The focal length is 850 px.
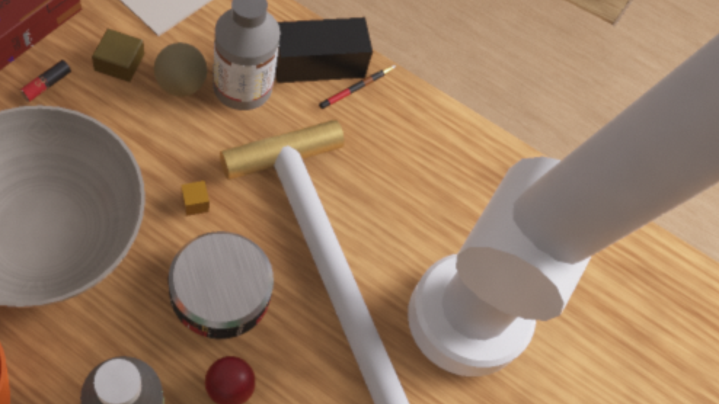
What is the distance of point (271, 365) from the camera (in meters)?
0.68

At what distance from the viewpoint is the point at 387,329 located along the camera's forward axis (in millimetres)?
717

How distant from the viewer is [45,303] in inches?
24.32

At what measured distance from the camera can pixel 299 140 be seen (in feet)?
2.49

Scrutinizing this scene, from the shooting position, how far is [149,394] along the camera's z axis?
0.56 m

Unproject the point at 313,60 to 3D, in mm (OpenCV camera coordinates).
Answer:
(-44, -131, 792)

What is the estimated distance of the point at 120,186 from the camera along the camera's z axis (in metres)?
0.71

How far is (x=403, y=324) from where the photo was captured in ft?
2.37

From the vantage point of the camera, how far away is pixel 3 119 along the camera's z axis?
2.265ft

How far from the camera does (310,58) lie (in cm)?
78.9

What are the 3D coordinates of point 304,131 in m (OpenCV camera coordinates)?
(-0.050, -0.063, 0.764)
